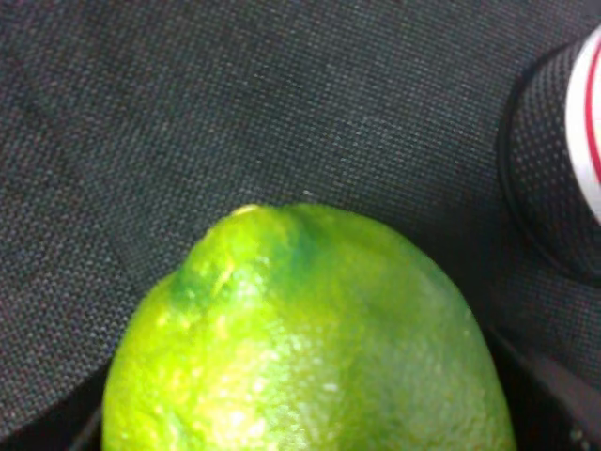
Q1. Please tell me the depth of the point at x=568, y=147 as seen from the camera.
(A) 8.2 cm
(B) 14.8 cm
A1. (B)

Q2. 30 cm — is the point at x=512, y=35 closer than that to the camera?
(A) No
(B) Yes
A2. (B)

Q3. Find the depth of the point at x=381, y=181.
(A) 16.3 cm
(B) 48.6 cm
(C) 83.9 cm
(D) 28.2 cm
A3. (A)

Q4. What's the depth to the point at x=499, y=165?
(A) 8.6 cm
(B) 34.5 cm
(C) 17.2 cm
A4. (C)

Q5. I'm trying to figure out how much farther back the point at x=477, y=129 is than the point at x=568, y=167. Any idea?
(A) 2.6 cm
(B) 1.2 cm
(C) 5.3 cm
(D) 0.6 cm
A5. (A)

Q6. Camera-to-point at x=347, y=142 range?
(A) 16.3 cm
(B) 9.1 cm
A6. (A)

